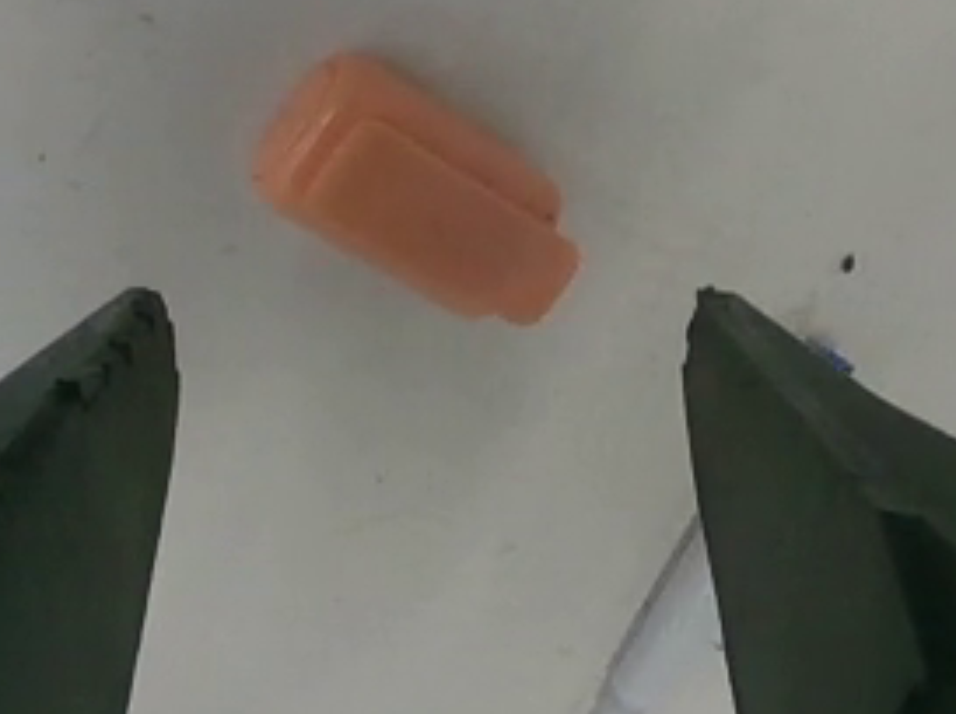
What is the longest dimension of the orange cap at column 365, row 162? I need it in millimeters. 45 mm
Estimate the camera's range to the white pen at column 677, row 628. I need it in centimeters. 23.9 cm
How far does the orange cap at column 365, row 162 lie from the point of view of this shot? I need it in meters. 0.173 m
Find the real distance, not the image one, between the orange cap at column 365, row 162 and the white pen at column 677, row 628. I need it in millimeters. 117 mm
